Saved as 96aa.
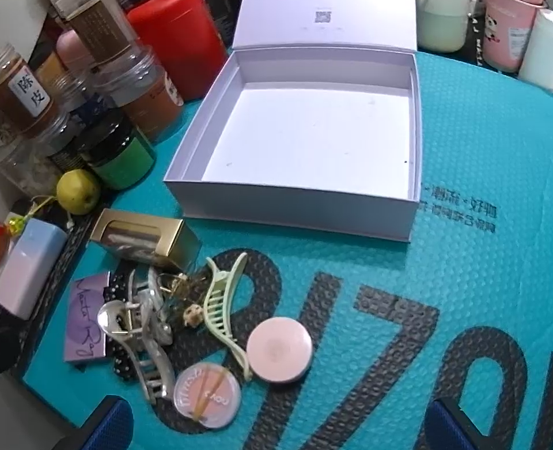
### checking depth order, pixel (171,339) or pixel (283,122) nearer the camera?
pixel (171,339)

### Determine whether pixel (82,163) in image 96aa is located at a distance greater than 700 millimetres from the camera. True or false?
False.

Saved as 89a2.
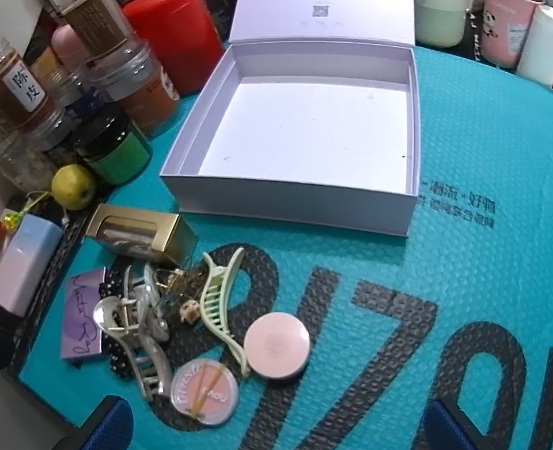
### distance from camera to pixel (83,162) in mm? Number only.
401

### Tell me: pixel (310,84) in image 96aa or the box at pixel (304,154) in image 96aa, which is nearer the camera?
box at pixel (304,154) in image 96aa

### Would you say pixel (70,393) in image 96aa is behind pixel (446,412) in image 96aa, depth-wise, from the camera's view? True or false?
True.

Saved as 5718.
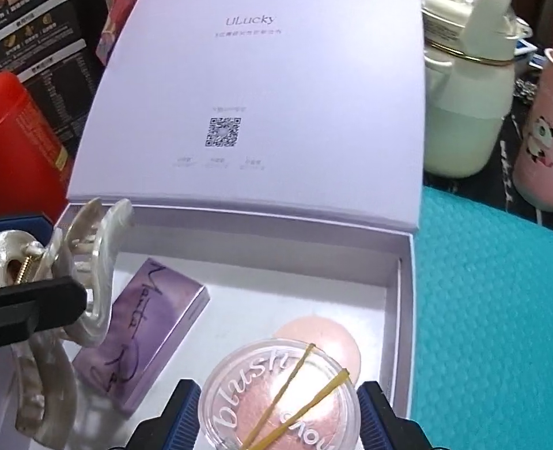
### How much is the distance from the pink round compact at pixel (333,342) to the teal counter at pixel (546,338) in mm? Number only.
151

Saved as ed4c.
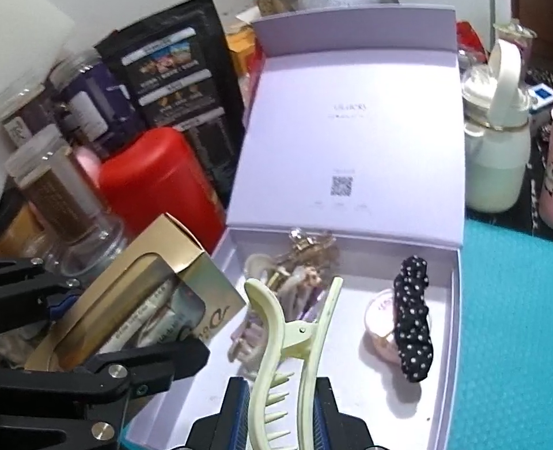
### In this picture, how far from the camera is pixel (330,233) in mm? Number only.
315

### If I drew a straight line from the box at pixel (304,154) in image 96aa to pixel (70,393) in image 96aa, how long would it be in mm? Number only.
344

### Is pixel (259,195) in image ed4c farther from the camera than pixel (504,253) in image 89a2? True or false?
True.

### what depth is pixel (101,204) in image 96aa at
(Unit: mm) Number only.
407

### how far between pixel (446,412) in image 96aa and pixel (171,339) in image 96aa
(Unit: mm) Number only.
250

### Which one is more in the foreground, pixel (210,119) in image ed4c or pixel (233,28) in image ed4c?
pixel (210,119) in image ed4c

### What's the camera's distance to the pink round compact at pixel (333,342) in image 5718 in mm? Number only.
175

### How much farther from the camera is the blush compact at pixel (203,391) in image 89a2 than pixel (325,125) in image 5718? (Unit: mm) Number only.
58

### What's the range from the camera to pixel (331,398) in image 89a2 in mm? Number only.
240

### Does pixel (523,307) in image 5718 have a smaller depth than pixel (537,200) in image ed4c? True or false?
True.

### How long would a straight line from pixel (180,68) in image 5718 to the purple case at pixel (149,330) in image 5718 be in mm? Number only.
170

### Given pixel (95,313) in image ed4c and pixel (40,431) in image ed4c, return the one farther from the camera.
pixel (95,313) in image ed4c

